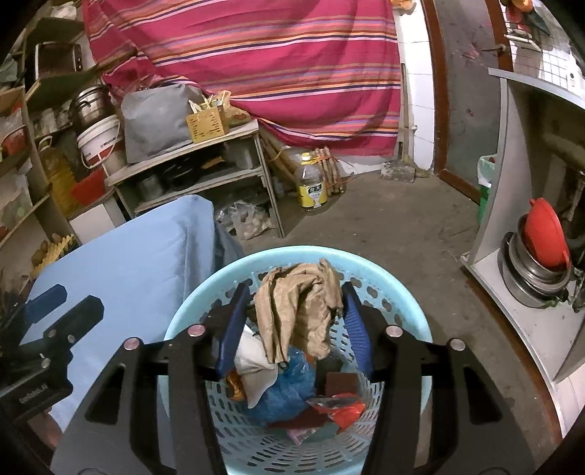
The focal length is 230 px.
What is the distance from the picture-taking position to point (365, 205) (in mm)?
1259

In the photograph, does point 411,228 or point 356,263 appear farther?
point 411,228

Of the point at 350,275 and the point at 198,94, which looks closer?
the point at 350,275

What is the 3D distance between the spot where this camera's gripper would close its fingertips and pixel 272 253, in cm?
14.4

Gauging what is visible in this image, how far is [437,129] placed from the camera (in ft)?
3.893

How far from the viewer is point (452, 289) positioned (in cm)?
70.2

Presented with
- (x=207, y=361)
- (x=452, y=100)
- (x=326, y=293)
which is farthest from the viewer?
(x=452, y=100)

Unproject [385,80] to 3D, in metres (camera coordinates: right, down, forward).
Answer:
(0.597, -0.974, 1.109)

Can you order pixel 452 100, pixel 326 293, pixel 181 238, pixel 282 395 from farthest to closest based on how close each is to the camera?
1. pixel 452 100
2. pixel 181 238
3. pixel 282 395
4. pixel 326 293

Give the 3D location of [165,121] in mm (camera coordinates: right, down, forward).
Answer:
(-569, -500, 805)

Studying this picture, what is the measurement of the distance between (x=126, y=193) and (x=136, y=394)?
1197mm

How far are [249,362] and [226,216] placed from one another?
0.968m

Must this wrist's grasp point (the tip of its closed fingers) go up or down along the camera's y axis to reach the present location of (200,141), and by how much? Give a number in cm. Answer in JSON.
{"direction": "up", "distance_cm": 42.6}

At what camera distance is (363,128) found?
1290 mm

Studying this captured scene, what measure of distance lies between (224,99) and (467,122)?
136.3cm

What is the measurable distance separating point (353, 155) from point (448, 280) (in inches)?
40.27

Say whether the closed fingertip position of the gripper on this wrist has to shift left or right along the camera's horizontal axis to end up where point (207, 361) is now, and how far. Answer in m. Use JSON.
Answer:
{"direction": "left", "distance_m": 0.029}

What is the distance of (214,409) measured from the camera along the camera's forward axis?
0.185m

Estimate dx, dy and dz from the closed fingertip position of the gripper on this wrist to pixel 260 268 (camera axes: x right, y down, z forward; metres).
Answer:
(-0.040, 0.007, 0.143)

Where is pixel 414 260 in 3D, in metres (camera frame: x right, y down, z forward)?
(0.526, 0.119, 0.869)

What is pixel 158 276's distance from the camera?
11.92 inches

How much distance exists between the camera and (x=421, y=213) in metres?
1.107

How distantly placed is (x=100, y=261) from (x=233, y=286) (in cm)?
38.0

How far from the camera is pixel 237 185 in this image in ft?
3.953

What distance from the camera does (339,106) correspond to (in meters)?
1.189

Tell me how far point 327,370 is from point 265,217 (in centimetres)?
96.6

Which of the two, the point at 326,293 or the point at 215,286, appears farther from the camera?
the point at 215,286
